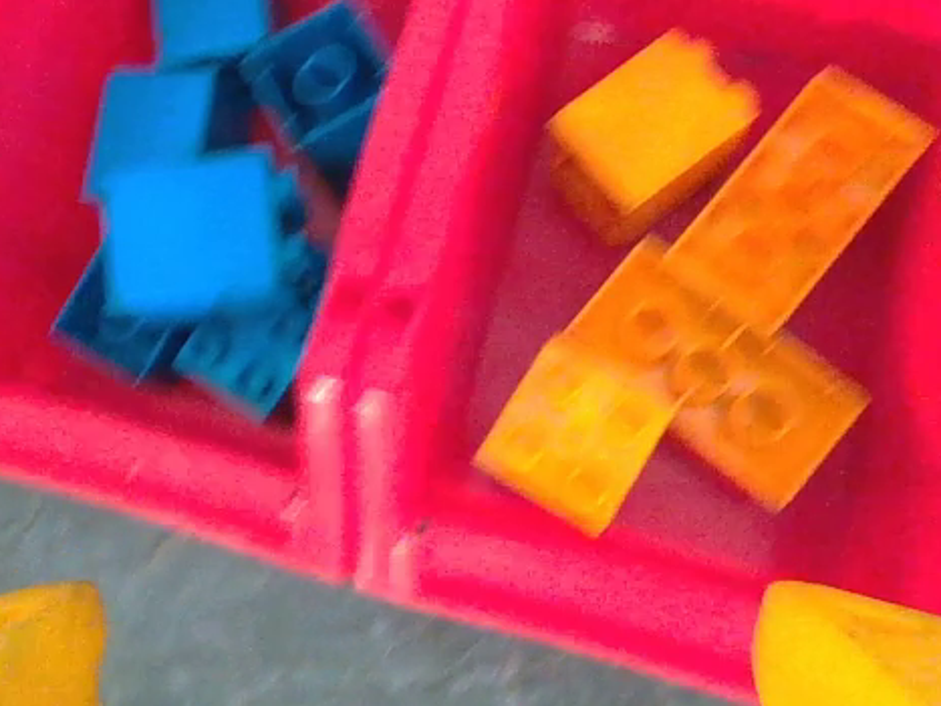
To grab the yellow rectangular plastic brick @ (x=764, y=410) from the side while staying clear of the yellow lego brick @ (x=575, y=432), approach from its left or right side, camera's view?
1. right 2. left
1
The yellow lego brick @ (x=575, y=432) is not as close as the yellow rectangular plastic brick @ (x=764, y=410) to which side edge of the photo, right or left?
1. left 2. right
2
